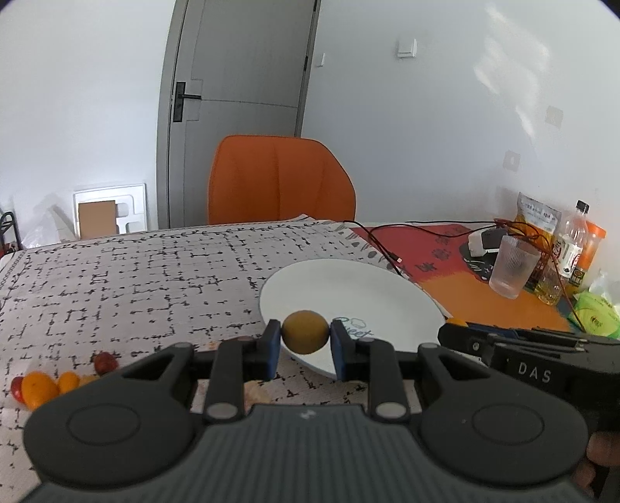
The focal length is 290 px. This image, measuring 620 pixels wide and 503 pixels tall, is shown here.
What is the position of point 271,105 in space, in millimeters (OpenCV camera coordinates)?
(-219, -944, 1585)

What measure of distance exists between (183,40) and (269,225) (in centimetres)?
141.9

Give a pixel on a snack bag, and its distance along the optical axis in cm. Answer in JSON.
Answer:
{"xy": [537, 214], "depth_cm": 56.9}

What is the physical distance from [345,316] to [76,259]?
42.2cm

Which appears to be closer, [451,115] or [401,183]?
[451,115]

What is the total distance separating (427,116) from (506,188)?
409 mm

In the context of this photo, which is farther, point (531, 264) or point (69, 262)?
point (531, 264)

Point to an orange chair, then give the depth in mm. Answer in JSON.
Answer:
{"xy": [279, 181], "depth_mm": 851}

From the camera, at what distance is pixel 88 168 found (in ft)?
4.033

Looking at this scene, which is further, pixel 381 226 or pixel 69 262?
pixel 381 226

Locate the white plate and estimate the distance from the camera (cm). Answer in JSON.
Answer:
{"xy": [368, 286], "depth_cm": 37.4}

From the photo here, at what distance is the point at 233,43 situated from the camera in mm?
1282

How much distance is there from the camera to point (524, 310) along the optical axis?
0.416 m

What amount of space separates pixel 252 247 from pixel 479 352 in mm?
380

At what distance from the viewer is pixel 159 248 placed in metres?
0.426

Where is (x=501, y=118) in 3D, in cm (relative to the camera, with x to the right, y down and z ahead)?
(59.3, -42.6, 65.4)

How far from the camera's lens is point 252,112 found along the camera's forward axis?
5.105 feet

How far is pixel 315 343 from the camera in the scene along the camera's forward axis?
0.137 meters

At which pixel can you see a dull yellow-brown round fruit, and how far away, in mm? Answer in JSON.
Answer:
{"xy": [304, 331], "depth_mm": 138}

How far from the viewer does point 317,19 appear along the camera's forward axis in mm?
1381

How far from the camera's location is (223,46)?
126.5 centimetres
